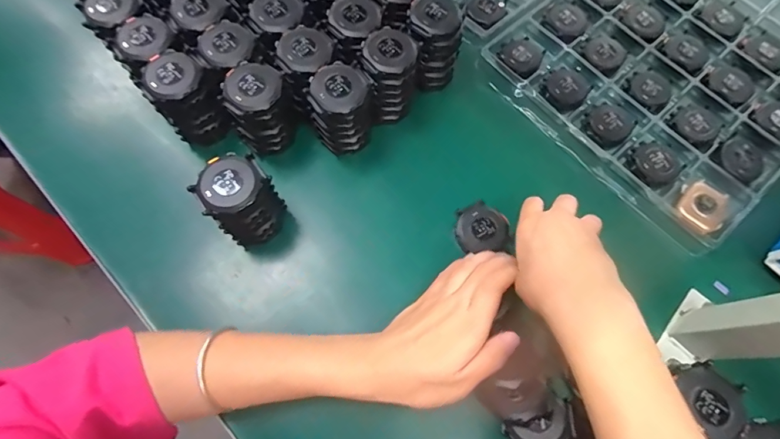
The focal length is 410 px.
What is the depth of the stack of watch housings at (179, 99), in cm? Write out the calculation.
Opposite edges: (185, 53), (185, 141)
Physical size ≈ 8.2 cm
Apparent size = 141 − 53 = 88 px
Depth = focal length × physical size / apparent size = 410 × 8.2 / 88 = 38.2 cm
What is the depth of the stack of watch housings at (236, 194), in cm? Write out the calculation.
Opposite edges: (208, 160), (271, 237)
Physical size ≈ 8.6 cm
Apparent size = √((271 − 208)² + (237 − 160)²) = 99 px
Depth = focal length × physical size / apparent size = 410 × 8.6 / 99 = 35.6 cm
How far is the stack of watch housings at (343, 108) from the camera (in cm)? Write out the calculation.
Opposite edges: (339, 61), (338, 155)
Physical size ≈ 8.8 cm
Apparent size = √((339 − 338)² + (155 − 61)²) = 94 px
Depth = focal length × physical size / apparent size = 410 × 8.8 / 94 = 38.4 cm
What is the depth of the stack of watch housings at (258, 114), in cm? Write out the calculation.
Opposite edges: (245, 63), (272, 154)
Physical size ≈ 8.9 cm
Apparent size = √((272 − 245)² + (154 − 63)²) = 95 px
Depth = focal length × physical size / apparent size = 410 × 8.9 / 95 = 38.4 cm
